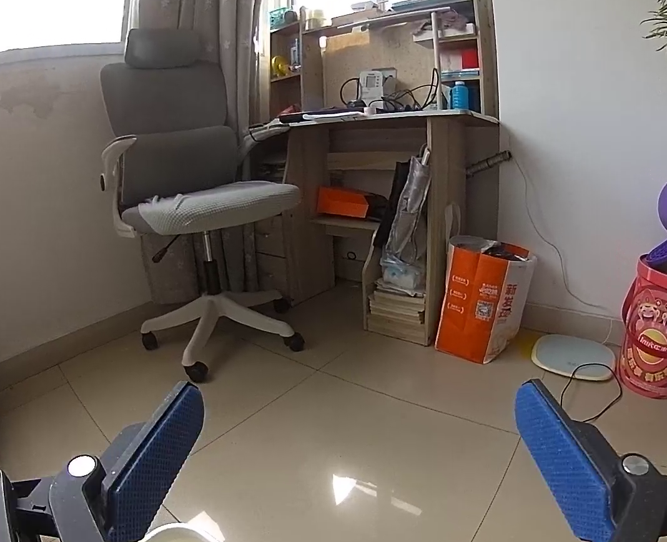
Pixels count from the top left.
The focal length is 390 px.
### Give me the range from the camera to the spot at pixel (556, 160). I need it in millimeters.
1012 millimeters, roughly.

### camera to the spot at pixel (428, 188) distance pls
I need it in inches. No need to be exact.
Estimated at 39 inches.

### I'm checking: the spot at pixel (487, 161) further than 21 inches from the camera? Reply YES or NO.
YES.

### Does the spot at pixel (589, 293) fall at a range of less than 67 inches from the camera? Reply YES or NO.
YES.

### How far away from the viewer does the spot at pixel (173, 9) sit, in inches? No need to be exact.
Roughly 45 inches from the viewpoint.

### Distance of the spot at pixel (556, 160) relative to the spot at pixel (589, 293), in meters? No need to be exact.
I get 0.44 meters.

